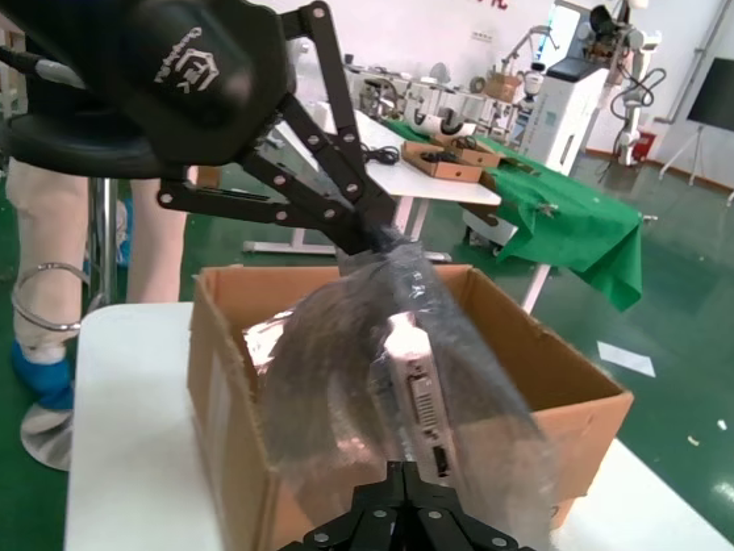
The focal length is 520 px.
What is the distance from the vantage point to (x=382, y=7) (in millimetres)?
5742

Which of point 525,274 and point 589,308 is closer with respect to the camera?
point 589,308

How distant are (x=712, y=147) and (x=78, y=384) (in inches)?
293.95

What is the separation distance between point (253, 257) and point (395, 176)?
117.9 centimetres

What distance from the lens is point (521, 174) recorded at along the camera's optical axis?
1.967m

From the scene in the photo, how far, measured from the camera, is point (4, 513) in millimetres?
1133

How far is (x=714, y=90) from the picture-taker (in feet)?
19.571

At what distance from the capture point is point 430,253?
3061 mm

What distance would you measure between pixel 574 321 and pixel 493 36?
4921 mm

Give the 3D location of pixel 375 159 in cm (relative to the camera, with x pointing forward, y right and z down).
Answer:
(167.8, 2.8, -37.4)

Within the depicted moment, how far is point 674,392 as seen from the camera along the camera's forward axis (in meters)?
2.173

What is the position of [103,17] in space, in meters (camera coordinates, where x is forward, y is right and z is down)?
(0.198, -0.101, -0.099)

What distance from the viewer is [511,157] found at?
2091mm

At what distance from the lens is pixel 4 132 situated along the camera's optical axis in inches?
39.18

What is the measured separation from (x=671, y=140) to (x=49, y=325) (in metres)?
7.430

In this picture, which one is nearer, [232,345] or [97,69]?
[97,69]

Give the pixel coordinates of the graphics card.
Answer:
(415, 388)

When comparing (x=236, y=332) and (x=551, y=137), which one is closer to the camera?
(x=236, y=332)
